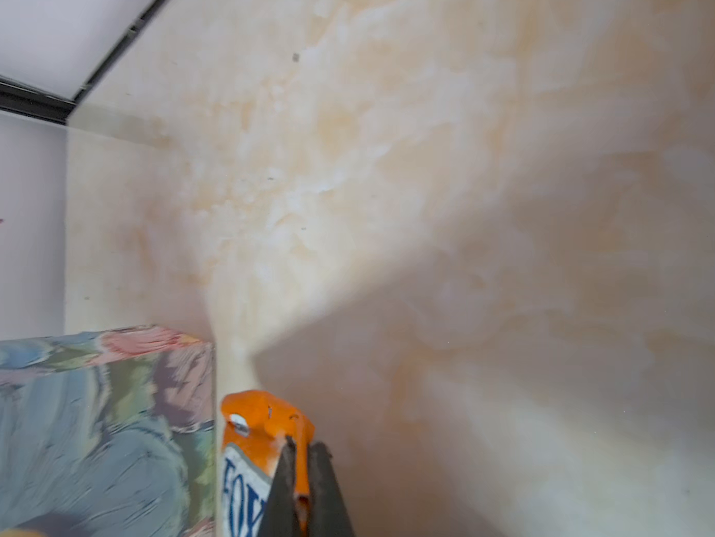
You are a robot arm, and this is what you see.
distance the spot at pixel 397,311 to the bag at 10,452 (cm) = 18
distance the spot at pixel 558,250 to the spot at pixel 516,165 (cm) = 3
distance the spot at pixel 225,305 to the spot at pixel 313,454 (cm) = 15
distance the spot at pixel 543,211 to the spot at pixel 237,349 (cm) = 17
the bag at 10,452 range from camera (cm) = 13
the spot at pixel 397,311 depth estimate (cm) = 15
the spot at pixel 237,349-the spot at pixel 543,211 closer to camera = spot at pixel 543,211
